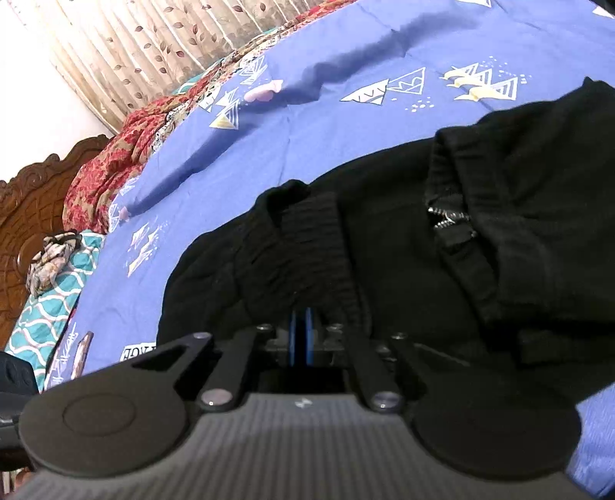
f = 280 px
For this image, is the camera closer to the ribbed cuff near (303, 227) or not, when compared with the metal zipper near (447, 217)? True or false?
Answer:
false
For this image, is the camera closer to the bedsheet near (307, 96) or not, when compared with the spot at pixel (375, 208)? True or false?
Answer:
false
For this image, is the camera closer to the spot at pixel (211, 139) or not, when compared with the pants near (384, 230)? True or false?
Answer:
false
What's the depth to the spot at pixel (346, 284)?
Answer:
About 14.7 cm.
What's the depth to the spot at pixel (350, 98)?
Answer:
Close to 39.7 cm.
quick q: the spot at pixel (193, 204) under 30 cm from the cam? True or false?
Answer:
false
